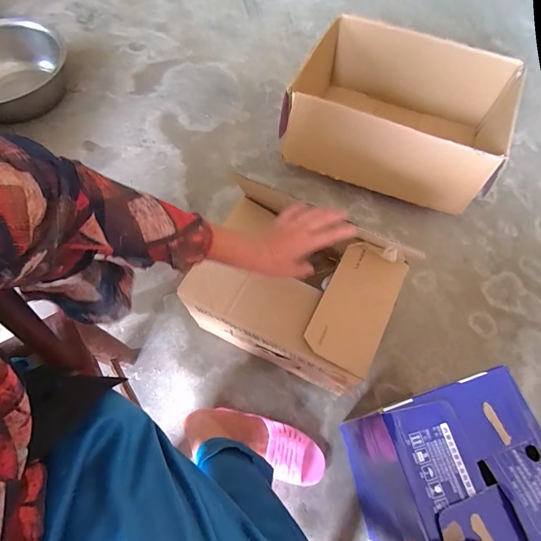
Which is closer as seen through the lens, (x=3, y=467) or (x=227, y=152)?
(x=3, y=467)

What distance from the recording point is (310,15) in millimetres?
1199

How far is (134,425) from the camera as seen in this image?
0.331 meters

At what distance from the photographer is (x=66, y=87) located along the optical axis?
1.039 metres

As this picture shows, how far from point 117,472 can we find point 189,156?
82.9cm

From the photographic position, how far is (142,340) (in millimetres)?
755

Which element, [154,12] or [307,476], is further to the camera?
[154,12]

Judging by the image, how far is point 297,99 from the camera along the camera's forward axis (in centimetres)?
76.7

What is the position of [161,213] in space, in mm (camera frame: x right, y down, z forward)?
(-109, -57, 353)

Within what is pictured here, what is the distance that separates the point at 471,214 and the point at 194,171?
0.714 m

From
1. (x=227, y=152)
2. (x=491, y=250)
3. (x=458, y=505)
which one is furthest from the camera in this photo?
(x=227, y=152)

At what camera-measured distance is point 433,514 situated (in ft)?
1.206

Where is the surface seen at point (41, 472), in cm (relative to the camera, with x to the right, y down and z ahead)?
(-16.7, 14.7, 25.6)

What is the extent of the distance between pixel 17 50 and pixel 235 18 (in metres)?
0.674

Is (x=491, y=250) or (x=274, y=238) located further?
(x=491, y=250)

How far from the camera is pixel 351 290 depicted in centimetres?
57.6

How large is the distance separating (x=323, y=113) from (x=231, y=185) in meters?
0.301

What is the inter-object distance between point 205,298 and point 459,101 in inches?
33.62

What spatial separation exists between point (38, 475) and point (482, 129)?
115.3 centimetres

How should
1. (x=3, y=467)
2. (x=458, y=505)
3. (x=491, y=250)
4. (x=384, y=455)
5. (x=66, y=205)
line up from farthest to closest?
(x=491, y=250) → (x=384, y=455) → (x=458, y=505) → (x=66, y=205) → (x=3, y=467)

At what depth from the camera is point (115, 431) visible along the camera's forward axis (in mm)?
311

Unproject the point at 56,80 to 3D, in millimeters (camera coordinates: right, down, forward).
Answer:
(-596, -529, 982)

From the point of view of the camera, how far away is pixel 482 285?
807 mm
